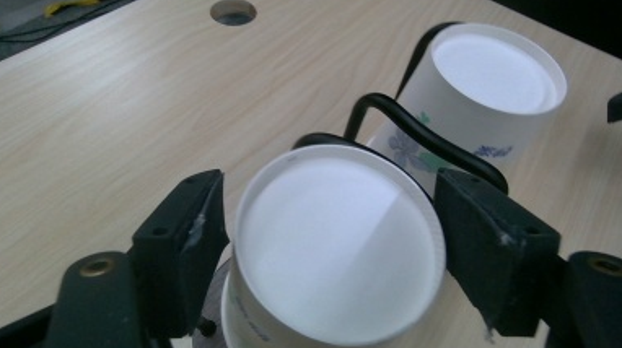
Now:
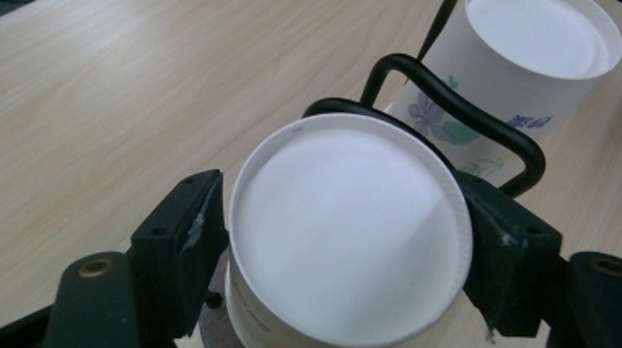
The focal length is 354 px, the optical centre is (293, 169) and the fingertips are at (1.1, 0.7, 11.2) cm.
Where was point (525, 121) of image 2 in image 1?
[489, 151]
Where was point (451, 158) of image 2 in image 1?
[426, 186]
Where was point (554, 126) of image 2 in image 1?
[515, 155]
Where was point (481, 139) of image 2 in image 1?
[451, 167]
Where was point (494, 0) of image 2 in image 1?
[457, 46]
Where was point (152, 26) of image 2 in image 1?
[149, 66]
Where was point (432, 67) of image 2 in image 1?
[405, 105]
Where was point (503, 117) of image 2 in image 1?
[470, 148]
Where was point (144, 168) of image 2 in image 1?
[141, 199]
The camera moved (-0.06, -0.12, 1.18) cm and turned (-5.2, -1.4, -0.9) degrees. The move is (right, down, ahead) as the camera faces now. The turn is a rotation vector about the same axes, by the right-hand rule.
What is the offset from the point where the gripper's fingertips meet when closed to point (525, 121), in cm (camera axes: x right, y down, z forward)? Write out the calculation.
Same point in image 1: (489, 151)
Lens distortion: small
Without the rotation = (489, 151) rotated by (5.2, 1.4, 0.9) degrees = (503, 121)
Shift in x = 503 - 525 = -22 px
Pixels from centre = 503 - 293 = 210 px
Depth = (focal length * move right - pixels from centre * move ahead) / shift = (354 * (-0.06) - 210 * 1.18) / (-22) = (-21.24 - 247.8) / (-22) = -269.04 / (-22) = 12.2 cm
Right of the camera = (x - centre x) * depth / focal length = (525 - 293) * 12.2 / 354 = 8.0 cm
Down from the camera = (y - centre y) * depth / focal length = (121 - 169) * 12.2 / 354 = -1.7 cm
Offset = (right, down, depth) - fingertips = (8.0, -1.7, 12.2) - (1.1, 0.7, 11.2) = (6.9, -2.4, 1.0) cm
Between the fingers? no
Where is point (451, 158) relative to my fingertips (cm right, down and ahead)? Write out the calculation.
Same point in image 1: (426, 186)
Lens distortion: small, but the shift is too small to rely on once the turn is undone
Estimated depth ≈ 14.6 cm
Right of the camera = (x - centre x) * depth / focal length = (451 - 293) * 14.6 / 354 = 6.5 cm
Down from the camera = (y - centre y) * depth / focal length = (158 - 169) * 14.6 / 354 = -0.5 cm
Offset = (right, down, depth) - fingertips = (6.5, -0.5, 14.6) - (1.1, 0.7, 11.2) = (5.4, -1.2, 3.4) cm
Between the fingers? no
